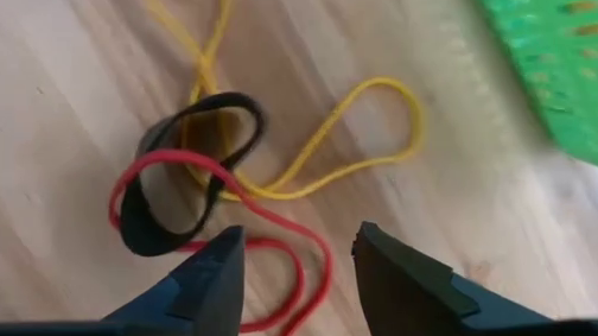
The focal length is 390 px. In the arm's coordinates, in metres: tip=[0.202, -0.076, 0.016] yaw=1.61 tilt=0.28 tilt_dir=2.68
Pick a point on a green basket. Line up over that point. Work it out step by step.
Green basket: pixel (562, 4)
Going straight down, the gripper lands at: (287, 218)
Error right in the picture ~ 0.072 m
Error up in the picture ~ 0.065 m
Picture right, in the arm's axes = (cos(yaw), sin(yaw)) = (cos(1.61), sin(1.61)) = (-0.039, 0.999)
Picture up, in the arm's axes = (-sin(yaw), cos(yaw)) = (-0.999, -0.039)
Move = error right * picture right + error up * picture up = 0.072 * (-0.039, 0.999) + 0.065 * (-0.999, -0.039) = (-0.068, 0.069) m
Goal = tip + move = (0.202, -0.076) + (-0.068, 0.069) = (0.134, -0.007) m
Distance to move = sqrt((-0.068)**2 + 0.069**2) = 0.097 m
Lined up before moving (within 0.02 m)? 0.097 >= 0.02, so no
